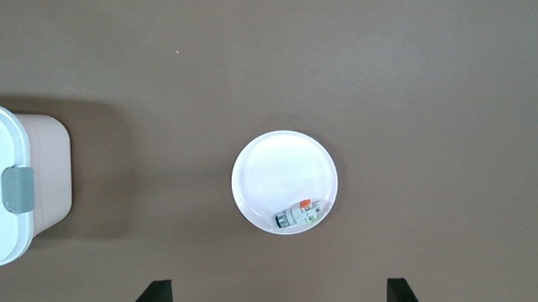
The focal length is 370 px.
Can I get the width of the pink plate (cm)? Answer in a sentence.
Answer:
The real width of the pink plate is roughly 18.5 cm.
